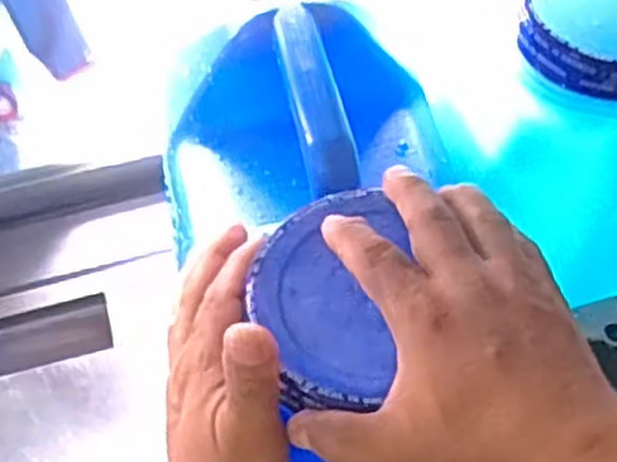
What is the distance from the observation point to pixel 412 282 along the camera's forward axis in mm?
357

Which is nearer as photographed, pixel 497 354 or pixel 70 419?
pixel 497 354

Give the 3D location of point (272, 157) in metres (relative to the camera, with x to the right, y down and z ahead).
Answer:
(-0.022, -0.044, 0.529)

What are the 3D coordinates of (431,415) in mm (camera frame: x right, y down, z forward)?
(48, 73, 330)

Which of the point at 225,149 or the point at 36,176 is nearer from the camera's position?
the point at 225,149

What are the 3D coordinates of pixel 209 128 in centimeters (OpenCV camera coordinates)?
(-6.2, -6.3, 54.5)

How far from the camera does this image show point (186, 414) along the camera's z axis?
1.259 ft

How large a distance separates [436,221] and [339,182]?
0.277 feet

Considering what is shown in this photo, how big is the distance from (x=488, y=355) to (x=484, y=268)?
4.5cm

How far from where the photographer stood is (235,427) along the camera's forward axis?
1.186 feet

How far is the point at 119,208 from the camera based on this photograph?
3.404 feet

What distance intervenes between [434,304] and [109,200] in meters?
0.741

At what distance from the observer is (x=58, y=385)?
86.1 centimetres

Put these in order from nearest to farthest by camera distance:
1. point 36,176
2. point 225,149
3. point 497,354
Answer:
point 497,354 → point 225,149 → point 36,176

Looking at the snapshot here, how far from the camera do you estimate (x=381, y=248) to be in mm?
373

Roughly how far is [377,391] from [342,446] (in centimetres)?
2.9

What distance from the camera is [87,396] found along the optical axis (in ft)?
2.806

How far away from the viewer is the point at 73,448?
823mm

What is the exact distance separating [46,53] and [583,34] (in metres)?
0.557

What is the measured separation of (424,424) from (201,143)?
280mm

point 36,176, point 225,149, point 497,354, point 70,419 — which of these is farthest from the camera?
point 36,176

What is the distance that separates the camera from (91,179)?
1.004 metres

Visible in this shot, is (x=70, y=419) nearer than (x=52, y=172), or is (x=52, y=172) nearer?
(x=70, y=419)
